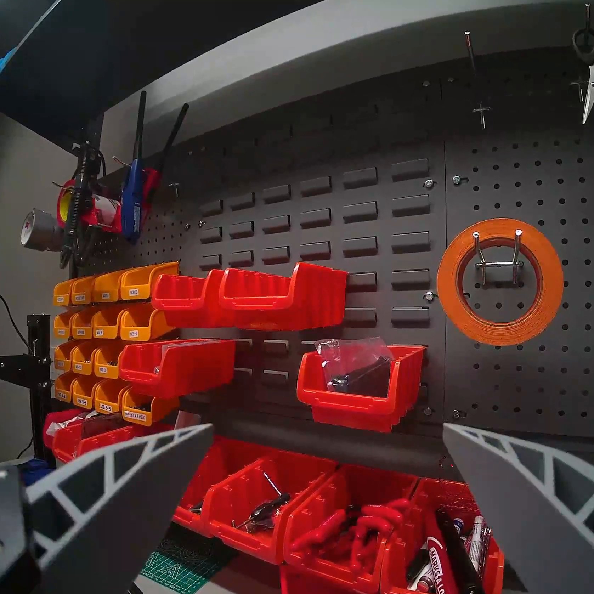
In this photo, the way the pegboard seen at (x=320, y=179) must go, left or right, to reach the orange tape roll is right.
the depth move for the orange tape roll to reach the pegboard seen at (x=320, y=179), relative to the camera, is farther
